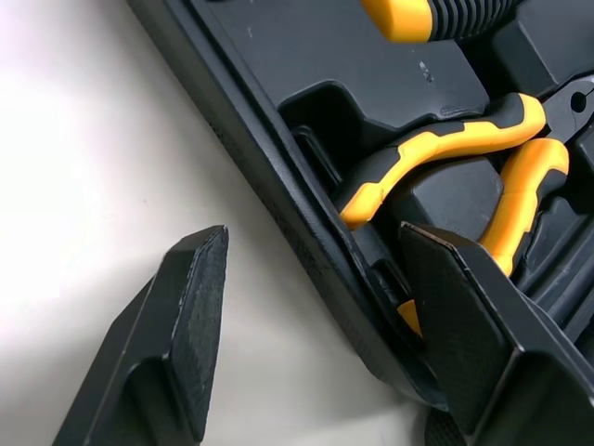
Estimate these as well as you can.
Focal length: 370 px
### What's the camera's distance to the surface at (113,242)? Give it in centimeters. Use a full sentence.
The range from the camera to the surface at (113,242) is 9.8 cm.

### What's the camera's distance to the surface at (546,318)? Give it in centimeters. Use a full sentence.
The range from the camera to the surface at (546,318) is 6.0 cm.

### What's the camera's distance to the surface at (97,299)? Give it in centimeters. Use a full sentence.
The range from the camera to the surface at (97,299) is 9.3 cm.

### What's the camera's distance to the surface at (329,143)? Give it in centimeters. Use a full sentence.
The range from the camera to the surface at (329,143) is 11.0 cm.

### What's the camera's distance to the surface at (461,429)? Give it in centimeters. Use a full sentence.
The range from the camera to the surface at (461,429) is 7.0 cm.

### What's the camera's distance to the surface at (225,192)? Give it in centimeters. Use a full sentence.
The range from the camera to the surface at (225,192) is 11.0 cm.

